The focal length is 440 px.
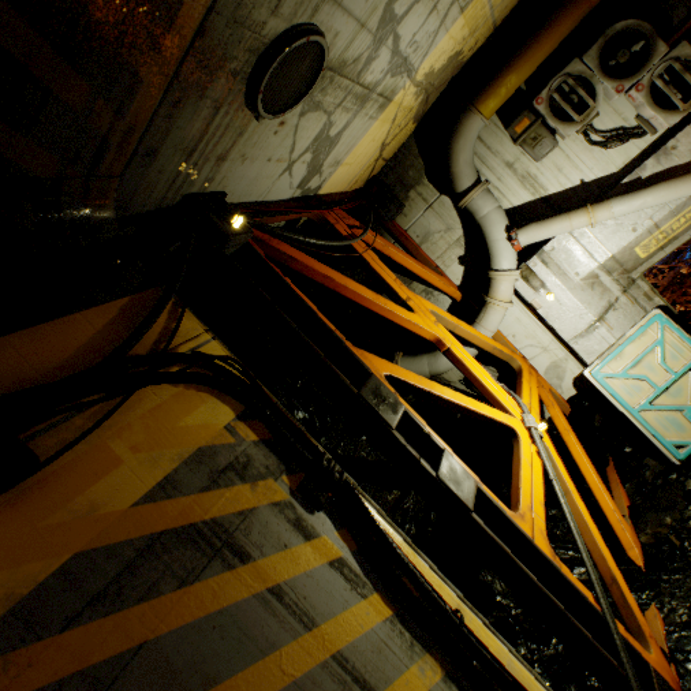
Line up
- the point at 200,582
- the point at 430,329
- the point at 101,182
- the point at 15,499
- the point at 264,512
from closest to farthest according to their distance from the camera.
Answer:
the point at 15,499 < the point at 200,582 < the point at 264,512 < the point at 101,182 < the point at 430,329

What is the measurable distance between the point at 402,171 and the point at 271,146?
4352mm

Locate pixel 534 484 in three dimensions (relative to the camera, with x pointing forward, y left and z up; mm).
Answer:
(5317, -2310, -1665)

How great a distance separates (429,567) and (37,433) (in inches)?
105

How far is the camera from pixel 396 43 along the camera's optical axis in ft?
14.4

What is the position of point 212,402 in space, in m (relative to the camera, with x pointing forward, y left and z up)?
(2.96, 0.86, -0.36)

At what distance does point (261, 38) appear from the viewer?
9.59 feet

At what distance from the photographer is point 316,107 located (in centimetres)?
428

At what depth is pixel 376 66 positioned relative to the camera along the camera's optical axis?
177 inches

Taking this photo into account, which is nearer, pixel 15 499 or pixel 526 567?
pixel 15 499

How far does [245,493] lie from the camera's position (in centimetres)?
271

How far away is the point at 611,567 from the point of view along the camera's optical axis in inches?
208

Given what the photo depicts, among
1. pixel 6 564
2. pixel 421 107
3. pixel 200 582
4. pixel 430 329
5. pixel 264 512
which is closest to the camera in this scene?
pixel 6 564

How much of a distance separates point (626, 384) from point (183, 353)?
23.2 feet

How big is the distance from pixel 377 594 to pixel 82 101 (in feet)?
11.0

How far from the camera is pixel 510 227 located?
716 centimetres

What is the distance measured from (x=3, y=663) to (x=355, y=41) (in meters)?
4.61

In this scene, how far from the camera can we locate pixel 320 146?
203 inches

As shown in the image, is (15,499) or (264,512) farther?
(264,512)

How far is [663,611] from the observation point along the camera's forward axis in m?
5.37

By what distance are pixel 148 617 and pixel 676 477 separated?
780 centimetres

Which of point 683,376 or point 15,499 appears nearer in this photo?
point 15,499

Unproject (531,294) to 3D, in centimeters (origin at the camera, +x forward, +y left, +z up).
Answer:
(755, -333, 93)
